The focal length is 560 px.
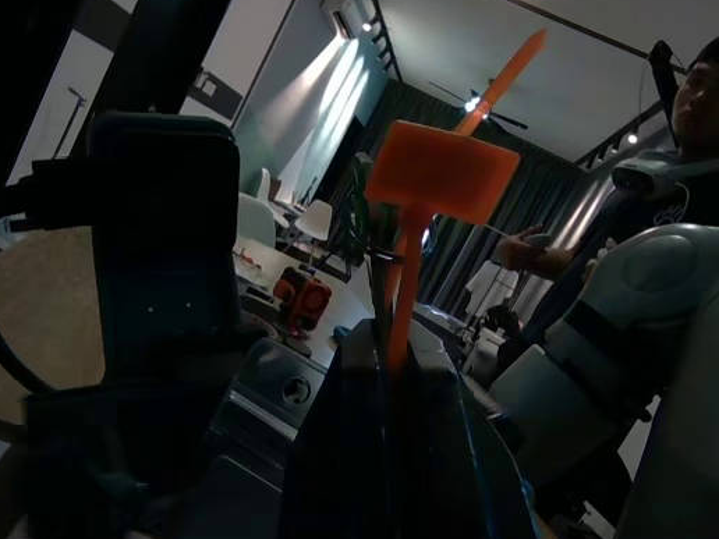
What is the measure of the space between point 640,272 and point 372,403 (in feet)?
0.873

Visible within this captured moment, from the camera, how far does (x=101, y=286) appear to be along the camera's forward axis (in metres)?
0.174

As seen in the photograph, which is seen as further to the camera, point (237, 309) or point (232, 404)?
point (237, 309)

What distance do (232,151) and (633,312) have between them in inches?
8.93

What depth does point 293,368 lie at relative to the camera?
0.456 feet

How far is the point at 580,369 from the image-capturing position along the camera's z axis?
0.311 m

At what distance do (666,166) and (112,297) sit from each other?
1189 millimetres

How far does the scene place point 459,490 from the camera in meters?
0.065

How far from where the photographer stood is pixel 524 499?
67 mm

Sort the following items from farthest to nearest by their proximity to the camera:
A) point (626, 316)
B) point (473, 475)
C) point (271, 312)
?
point (271, 312)
point (626, 316)
point (473, 475)

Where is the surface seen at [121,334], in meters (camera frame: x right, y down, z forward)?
(-0.076, 0.021, 0.174)

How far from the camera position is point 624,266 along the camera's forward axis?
30.4 centimetres

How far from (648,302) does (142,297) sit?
0.248 metres

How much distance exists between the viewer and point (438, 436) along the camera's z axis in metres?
0.071

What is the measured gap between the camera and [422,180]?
0.089 meters

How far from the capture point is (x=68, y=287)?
0.652 metres

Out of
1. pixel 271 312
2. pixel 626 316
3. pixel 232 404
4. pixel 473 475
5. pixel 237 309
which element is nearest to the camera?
pixel 473 475

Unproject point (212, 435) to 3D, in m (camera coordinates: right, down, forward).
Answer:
(-0.031, 0.035, 0.115)

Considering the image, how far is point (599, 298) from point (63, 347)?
1.504ft

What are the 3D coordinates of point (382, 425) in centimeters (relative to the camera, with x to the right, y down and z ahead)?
(0.3, 2.0, 7.3)

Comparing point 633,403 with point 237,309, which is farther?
point 633,403

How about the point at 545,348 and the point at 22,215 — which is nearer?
the point at 22,215

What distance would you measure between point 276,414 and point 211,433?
0.047 ft
